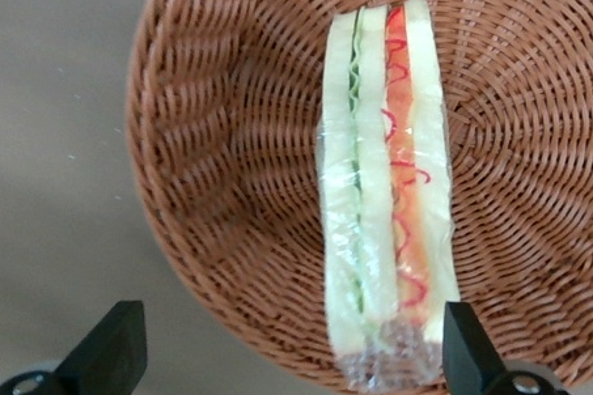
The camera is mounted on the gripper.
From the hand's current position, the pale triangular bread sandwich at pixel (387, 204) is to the right.
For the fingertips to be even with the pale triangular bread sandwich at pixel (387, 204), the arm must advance 3.3 centimeters.
